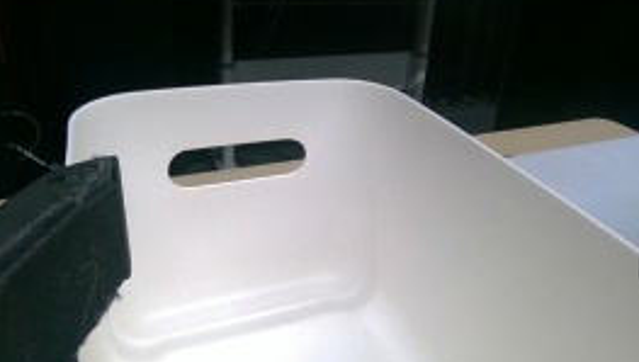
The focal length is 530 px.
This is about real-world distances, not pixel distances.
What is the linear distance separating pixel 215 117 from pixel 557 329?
20.9 cm

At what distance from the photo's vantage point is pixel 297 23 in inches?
77.04

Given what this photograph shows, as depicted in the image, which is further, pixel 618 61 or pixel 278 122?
pixel 618 61

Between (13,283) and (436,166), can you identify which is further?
(436,166)

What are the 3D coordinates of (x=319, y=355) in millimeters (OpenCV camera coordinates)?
(1, 109, 339)

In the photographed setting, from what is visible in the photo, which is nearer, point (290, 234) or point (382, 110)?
point (382, 110)

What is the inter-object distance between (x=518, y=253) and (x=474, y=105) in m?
2.266

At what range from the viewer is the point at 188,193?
0.327m

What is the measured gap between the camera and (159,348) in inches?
13.18

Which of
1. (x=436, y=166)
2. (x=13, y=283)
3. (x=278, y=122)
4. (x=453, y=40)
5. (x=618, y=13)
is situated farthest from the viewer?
(x=453, y=40)

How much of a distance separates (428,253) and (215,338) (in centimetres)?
14.7

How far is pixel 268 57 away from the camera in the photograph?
197.9cm

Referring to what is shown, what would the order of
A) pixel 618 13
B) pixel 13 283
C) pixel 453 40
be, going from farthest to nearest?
pixel 453 40 → pixel 618 13 → pixel 13 283

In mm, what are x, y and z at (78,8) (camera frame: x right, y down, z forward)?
(-628, -452, 1367)

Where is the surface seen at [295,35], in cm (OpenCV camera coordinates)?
(-9.0, -55.4, 197.1)

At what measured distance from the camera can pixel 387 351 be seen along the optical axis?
34.2 centimetres

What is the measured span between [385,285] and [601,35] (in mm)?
1869

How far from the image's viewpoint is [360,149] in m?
0.345

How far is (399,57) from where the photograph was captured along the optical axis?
6.491ft

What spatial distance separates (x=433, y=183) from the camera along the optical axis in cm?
29.4

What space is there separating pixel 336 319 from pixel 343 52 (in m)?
1.817

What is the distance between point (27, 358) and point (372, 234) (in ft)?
1.006

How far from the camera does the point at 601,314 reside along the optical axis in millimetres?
207
